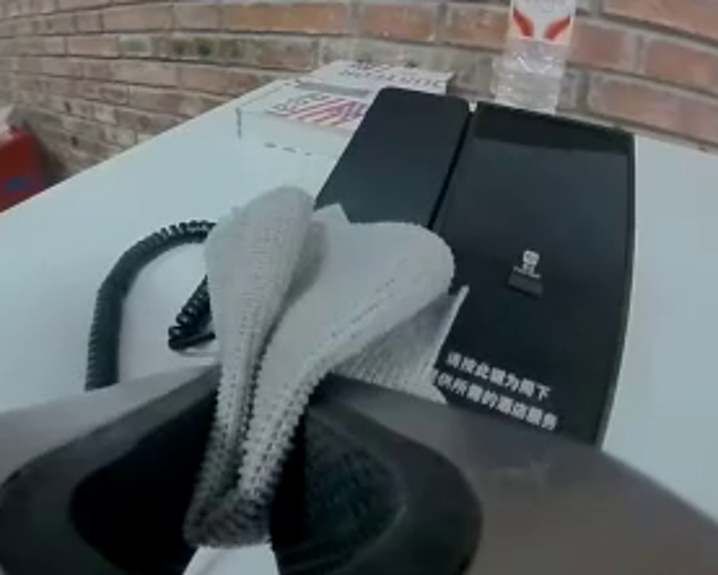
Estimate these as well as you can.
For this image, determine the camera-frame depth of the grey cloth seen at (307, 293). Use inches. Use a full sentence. From the viewpoint of this photo, the grey cloth seen at (307, 293) is 4.3 inches away.
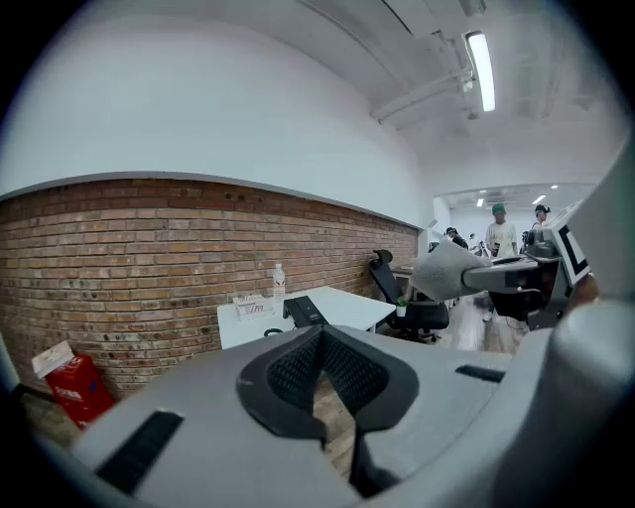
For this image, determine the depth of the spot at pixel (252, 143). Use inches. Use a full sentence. From the viewpoint of this photo, the spot at pixel (252, 143) is 27.1 inches away.
